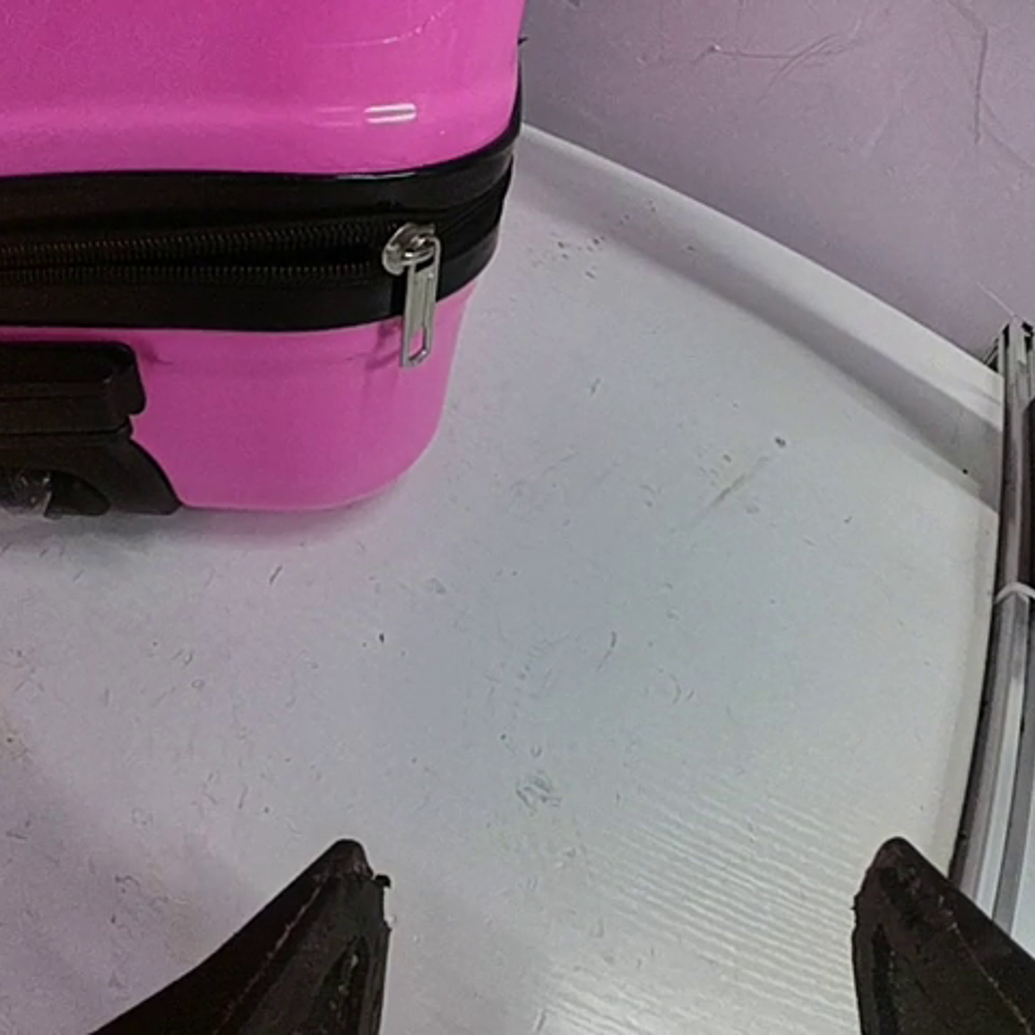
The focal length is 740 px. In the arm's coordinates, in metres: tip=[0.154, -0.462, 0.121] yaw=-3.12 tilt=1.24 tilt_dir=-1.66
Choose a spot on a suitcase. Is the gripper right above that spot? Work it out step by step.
Suitcase: pixel (231, 203)
Where the gripper would land: (501, 979)
Offset right in the picture ≈ -0.099 m
Offset up in the picture ≈ 0.118 m
Picture right, in the arm's axes = (cos(yaw), sin(yaw)) = (cos(-3.12), sin(-3.12)) = (-1.000, -0.022)
Picture up, in the arm's axes = (-sin(yaw), cos(yaw)) = (0.022, -1.000)
Move = offset right × picture right + offset up × picture up = -0.099 × (-1.000, -0.022) + 0.118 × (0.022, -1.000) = (0.102, -0.116) m
New position = tip + move = (0.154, -0.462) + (0.102, -0.116) = (0.256, -0.578) m
Distance to move = √(0.102² + (-0.116)²) = 0.154 m
Lined up (within 0.02 m)? 0.154 ≥ 0.02, so no
